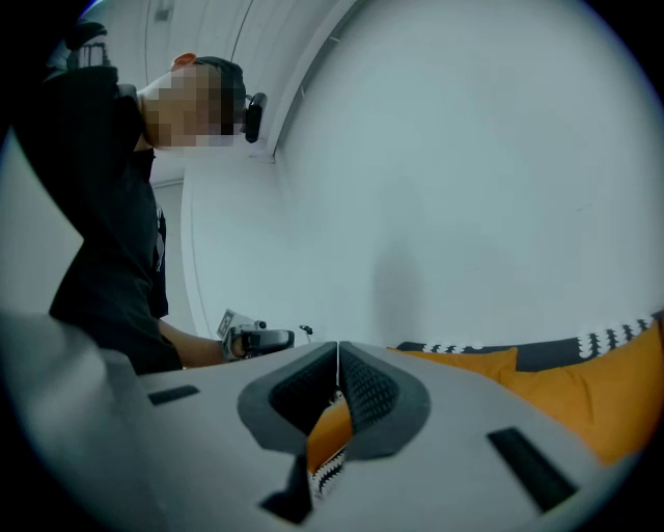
Query: Could you estimate how far the spot at pixel <470, 311> is from the camera? Roughly is fine. Say it as you would aloud.
Result: forty-six centimetres
Query: Tell me how far into the scene the spot at pixel <216, 272> sits, measured from the camera. Roughly is fine. Say it as you would aloud.
Result: one hundred thirteen centimetres
Query: Please report the distance between the lens and the spot at pixel <442, 281>. Roughly is fine. Say it as you would aloud.
Result: fifty-five centimetres
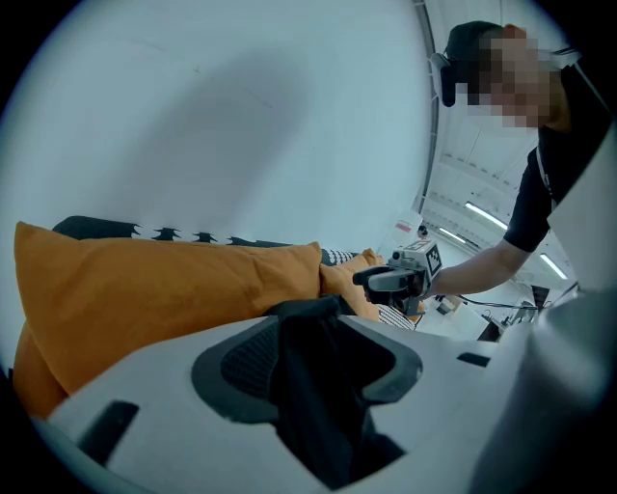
Query: Could you estimate how far the spot at pixel <213, 132> is from the camera? Roughly is fine. Say it as you would aloud.
Result: nineteen centimetres
Query: Tell me how far into the scene the spot at pixel <267, 188> sits, measured from the camera. Roughly is fine. Say it as you would aloud.
Result: thirty-three centimetres
Query: Please report the distance between the lens and the spot at pixel <362, 210>. Roughly is fine. Say it as you would aloud.
Result: eighty-one centimetres
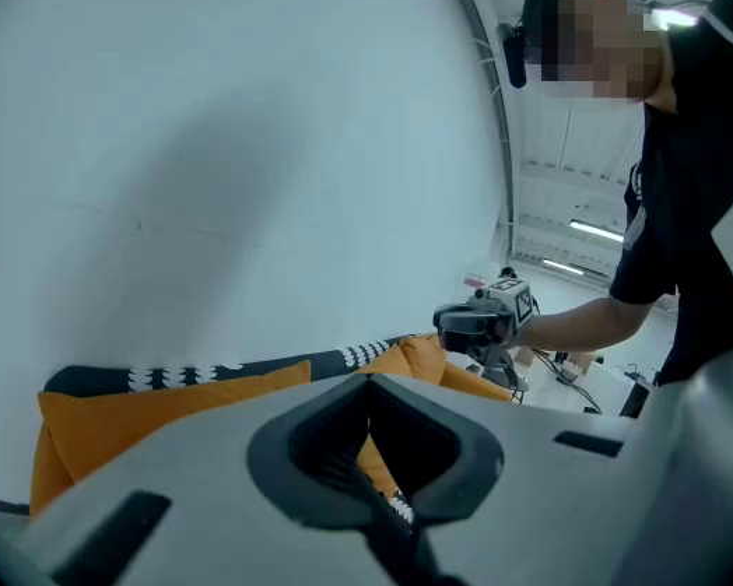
Query: Could you estimate how far the spot at pixel <448, 372> is from the camera? Roughly is fine. Say it as you would aloud.
Result: one hundred twenty-seven centimetres
Query: Tell me how far into the scene the spot at pixel <217, 147> sits, measured from the camera. Roughly is fine. Say it as you would aloud.
Result: twenty-eight centimetres
Query: Please report the distance between the lens and the spot at pixel <311, 326>. Roughly is fine. Say it as you would aloud.
Result: sixty-three centimetres
